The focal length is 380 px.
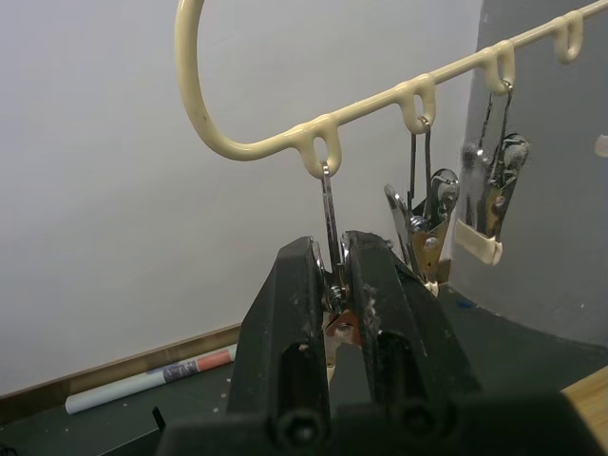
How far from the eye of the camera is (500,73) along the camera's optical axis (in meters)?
0.162

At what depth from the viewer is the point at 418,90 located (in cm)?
14.0

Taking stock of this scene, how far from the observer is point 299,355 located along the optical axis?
0.212 ft

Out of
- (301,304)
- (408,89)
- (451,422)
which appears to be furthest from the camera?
(408,89)

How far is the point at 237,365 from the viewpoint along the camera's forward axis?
66 millimetres

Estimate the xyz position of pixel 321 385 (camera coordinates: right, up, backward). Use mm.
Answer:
(3, -28, -64)

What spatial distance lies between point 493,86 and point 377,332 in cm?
14.1

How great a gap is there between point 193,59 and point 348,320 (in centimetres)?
8.5

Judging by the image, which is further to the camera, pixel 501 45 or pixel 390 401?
pixel 501 45

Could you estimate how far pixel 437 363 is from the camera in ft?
0.207

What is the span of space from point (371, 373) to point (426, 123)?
0.354 ft

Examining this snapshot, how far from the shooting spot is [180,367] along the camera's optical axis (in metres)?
0.917

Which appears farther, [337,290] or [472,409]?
[337,290]

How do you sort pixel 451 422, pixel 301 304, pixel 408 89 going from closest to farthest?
pixel 451 422, pixel 301 304, pixel 408 89

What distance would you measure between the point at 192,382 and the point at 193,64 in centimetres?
93.5

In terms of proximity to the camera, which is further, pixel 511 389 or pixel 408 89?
pixel 408 89

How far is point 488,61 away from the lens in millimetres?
153

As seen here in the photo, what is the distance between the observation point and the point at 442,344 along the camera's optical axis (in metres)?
0.065

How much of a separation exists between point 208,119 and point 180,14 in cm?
2.9

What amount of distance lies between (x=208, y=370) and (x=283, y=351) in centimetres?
96.2

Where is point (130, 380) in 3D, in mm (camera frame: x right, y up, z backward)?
(-415, -373, -887)

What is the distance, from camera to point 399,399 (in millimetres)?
65

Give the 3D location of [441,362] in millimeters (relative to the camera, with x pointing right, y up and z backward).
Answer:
(23, -23, -63)
